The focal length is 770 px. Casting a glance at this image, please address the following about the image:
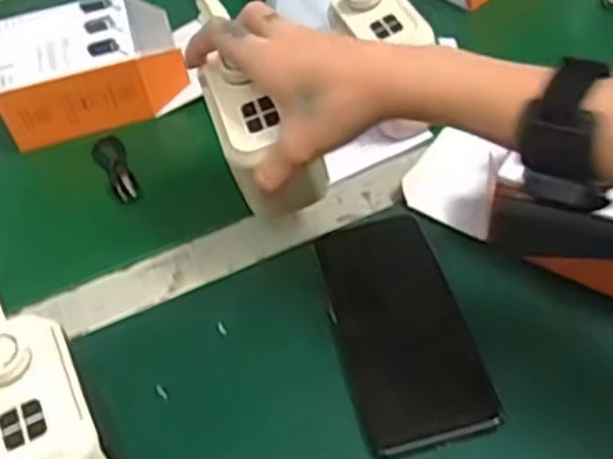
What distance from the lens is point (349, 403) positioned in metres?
0.439

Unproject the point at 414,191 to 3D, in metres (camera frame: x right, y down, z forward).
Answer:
(0.074, -0.026, 0.522)

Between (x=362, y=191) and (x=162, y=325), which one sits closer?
(x=162, y=325)

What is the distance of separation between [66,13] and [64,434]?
39.7 centimetres

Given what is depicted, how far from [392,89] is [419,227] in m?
0.165

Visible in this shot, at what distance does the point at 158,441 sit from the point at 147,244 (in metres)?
0.222

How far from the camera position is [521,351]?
1.457 feet

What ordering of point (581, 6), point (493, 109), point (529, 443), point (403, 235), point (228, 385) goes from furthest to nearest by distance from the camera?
point (581, 6) → point (403, 235) → point (228, 385) → point (529, 443) → point (493, 109)

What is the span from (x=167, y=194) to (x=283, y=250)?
15.2 centimetres

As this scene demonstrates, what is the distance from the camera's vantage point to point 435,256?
494mm

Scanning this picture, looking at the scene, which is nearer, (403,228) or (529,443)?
(529,443)

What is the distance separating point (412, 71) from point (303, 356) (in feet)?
0.617

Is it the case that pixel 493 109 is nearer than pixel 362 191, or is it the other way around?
pixel 493 109

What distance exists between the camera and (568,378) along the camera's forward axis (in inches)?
17.03

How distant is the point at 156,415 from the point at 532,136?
263 millimetres

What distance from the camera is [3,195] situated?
0.603 m

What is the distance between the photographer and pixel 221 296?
1.643ft

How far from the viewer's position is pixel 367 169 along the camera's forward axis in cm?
56.3

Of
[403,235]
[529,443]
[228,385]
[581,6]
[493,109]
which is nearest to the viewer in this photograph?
[493,109]

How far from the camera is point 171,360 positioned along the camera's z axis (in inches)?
18.62

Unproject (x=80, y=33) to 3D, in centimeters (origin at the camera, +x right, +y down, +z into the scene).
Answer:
(-18.0, -15.6, 60.4)

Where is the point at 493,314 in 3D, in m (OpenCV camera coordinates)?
(0.112, 0.050, 0.461)

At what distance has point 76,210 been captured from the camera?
61.8 cm
